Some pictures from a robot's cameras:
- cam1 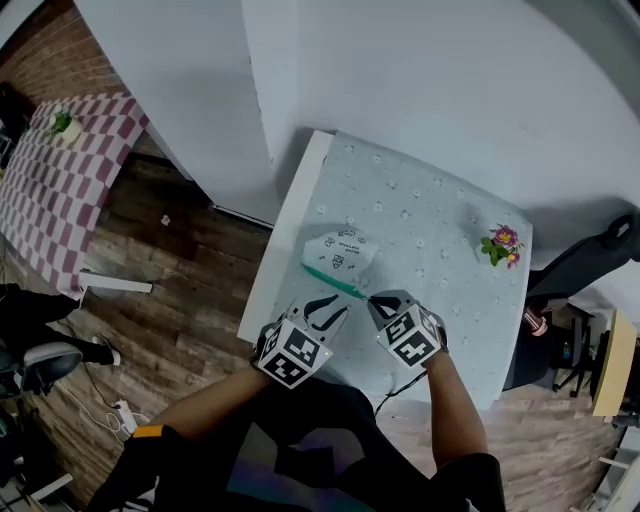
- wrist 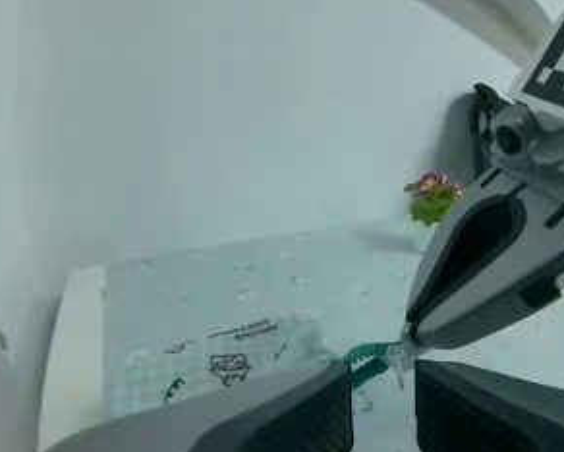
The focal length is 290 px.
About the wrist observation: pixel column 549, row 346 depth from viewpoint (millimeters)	238
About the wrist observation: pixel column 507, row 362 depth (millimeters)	236
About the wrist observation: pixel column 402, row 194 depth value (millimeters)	768
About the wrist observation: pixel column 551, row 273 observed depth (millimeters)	84
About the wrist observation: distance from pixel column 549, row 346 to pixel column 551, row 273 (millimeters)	287
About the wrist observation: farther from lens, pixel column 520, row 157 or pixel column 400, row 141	pixel column 400, row 141
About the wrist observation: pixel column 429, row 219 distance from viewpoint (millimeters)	450
